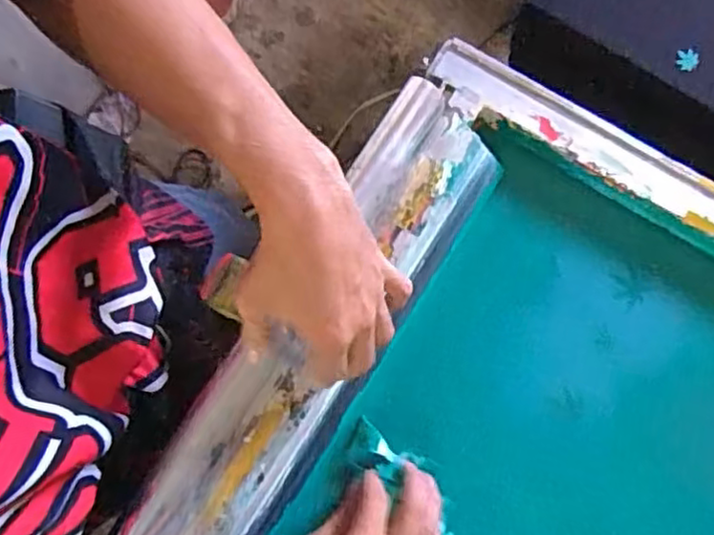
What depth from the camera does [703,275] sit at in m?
0.548

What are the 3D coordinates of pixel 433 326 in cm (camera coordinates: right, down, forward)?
(6.2, 4.8, 55.4)

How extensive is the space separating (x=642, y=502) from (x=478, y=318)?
19.3 cm

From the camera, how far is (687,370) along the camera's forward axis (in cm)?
54.9

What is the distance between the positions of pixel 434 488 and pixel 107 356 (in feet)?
0.860

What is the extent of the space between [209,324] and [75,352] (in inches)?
8.67

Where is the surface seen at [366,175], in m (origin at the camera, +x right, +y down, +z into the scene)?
(0.006, -0.067, 0.491)

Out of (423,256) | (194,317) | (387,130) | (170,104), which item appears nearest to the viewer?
(170,104)

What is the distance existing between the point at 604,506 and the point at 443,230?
25.6 centimetres

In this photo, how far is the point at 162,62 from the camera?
0.370 m

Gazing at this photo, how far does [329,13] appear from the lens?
5.039 feet

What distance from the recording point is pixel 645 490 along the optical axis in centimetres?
54.6

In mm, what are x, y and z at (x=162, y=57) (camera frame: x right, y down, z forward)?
(-108, -116, 368)

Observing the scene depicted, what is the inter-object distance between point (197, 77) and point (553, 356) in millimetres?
359

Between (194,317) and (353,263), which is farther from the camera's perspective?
(194,317)

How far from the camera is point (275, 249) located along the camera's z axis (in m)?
0.391

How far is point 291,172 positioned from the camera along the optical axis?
14.93 inches

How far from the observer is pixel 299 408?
1.645 feet

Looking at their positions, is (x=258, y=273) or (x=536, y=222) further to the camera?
(x=536, y=222)

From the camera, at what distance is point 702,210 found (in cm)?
54.5

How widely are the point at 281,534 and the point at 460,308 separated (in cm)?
22.9

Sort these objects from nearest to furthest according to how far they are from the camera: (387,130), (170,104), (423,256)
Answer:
(170,104) < (387,130) < (423,256)

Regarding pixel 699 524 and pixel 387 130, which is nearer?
pixel 387 130
